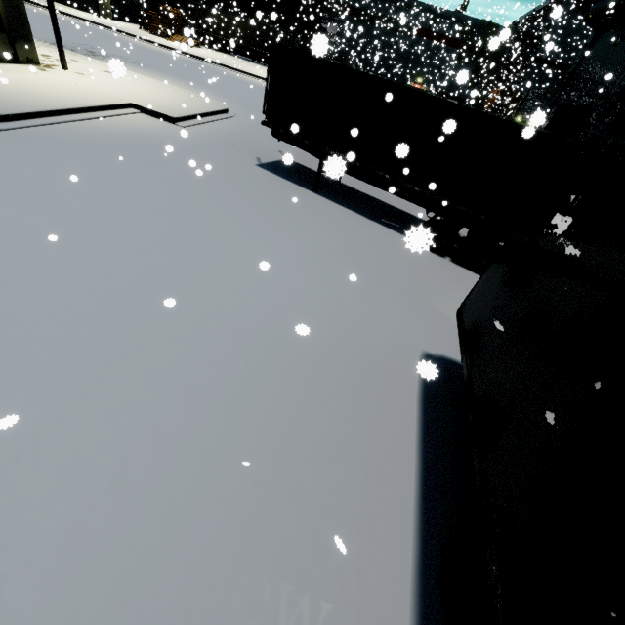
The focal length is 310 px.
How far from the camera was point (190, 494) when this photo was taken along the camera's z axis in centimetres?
342

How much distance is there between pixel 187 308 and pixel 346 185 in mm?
9346

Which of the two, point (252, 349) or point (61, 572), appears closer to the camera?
point (61, 572)

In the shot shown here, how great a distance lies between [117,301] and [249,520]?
400 cm

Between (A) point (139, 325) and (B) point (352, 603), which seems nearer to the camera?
(B) point (352, 603)

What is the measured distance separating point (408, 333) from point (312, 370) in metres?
2.43

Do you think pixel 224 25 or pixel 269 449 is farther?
pixel 224 25

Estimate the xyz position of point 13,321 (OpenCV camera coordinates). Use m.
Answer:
(-4.29, 0.13, 4.48)

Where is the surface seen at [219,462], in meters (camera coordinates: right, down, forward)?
(-1.11, 1.79, 3.73)

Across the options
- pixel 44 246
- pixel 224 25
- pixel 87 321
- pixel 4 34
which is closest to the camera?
pixel 87 321

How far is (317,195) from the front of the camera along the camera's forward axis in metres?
10.9

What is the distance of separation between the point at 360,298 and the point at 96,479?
17.6ft

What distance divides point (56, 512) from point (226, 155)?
1175 centimetres

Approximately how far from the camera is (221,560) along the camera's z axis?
307 cm

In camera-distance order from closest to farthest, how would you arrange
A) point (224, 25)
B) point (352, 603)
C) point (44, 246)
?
point (352, 603), point (44, 246), point (224, 25)

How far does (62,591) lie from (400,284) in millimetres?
7381

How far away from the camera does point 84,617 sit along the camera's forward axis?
8.52 feet

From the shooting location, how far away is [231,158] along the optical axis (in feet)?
38.3

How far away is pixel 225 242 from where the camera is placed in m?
7.33

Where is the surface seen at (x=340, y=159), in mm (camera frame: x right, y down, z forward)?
(207, -1136, 2322)

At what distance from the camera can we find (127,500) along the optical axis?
3.24m

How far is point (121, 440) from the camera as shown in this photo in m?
3.66

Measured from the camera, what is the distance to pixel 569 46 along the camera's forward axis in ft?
137
